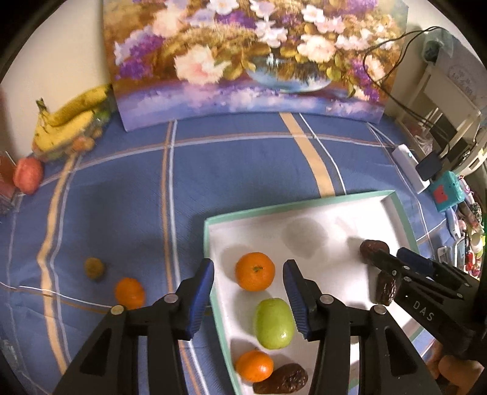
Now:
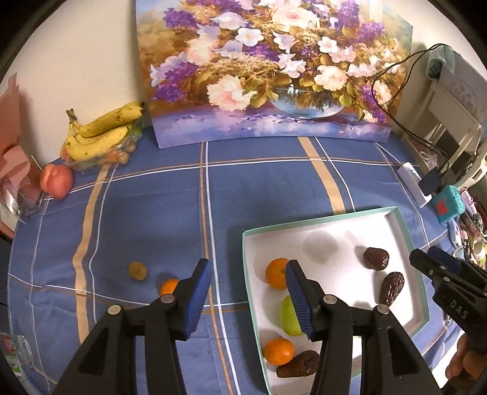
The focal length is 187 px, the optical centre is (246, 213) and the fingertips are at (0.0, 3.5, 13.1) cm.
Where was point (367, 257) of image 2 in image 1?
[363, 250]
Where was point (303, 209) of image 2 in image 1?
[283, 191]
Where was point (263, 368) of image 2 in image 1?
[235, 384]
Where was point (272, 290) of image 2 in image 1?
[244, 292]
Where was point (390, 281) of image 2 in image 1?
[387, 278]
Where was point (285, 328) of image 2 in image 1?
[260, 340]
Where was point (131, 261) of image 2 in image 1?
[88, 257]
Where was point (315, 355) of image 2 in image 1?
[299, 370]
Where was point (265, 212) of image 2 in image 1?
[237, 195]
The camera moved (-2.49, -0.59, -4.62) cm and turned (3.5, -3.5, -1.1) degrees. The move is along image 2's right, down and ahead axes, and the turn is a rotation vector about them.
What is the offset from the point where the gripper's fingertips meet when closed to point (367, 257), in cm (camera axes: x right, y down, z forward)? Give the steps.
Match in image 1: (363, 250)
Lens distortion: too large to triangulate
Depth ≈ 23.5 cm
Right of the camera ≈ 18.3 cm
Down from the camera ≈ 6.6 cm
From the fingertips = (right, down, depth) - fingertips = (18.3, 6.6, 23.5) - (0.0, 3.5, 13.1) = (18.3, 3.1, 10.4) cm
Between the fingers? no
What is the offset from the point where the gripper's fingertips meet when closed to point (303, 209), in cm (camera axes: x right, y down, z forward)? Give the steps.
Match in image 1: (283, 191)
Lens distortion: small
With the camera's turn undone = (283, 191) rotated by (-3.5, 3.5, 1.1) degrees = (295, 203)
Disparity in x = 295 - 303 = -8 px, too small to triangulate
Depth ≈ 27.8 cm
Right of the camera ≈ 8.7 cm
Down from the camera ≈ -0.6 cm
From the fingertips = (right, down, depth) - fingertips = (8.7, -0.6, 27.8) - (0.0, 3.5, 13.1) = (8.7, -4.1, 14.7) cm
Between the fingers? no
